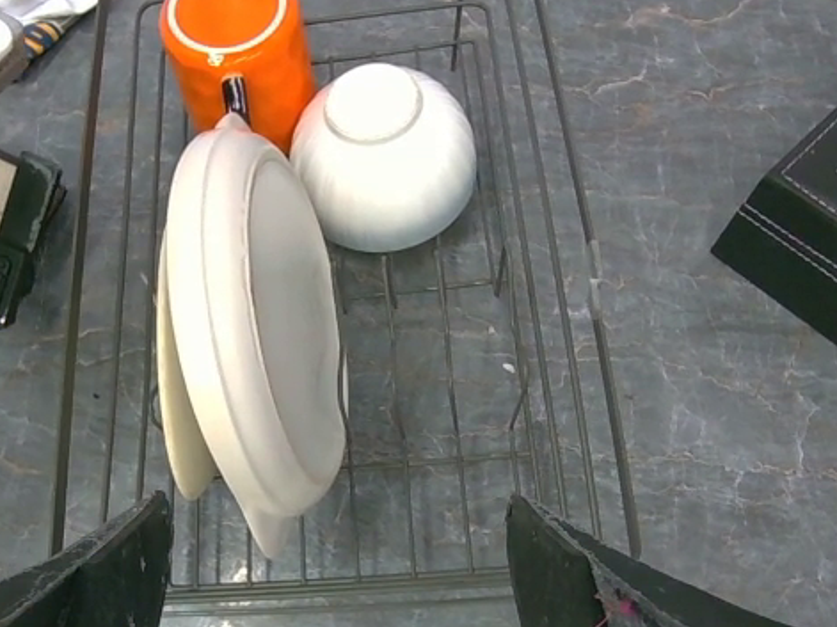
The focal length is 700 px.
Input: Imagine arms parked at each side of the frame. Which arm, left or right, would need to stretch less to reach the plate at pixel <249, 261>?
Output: left
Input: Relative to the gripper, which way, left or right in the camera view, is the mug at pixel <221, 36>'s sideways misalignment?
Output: left
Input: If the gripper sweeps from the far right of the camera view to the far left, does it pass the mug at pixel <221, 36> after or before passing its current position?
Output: after
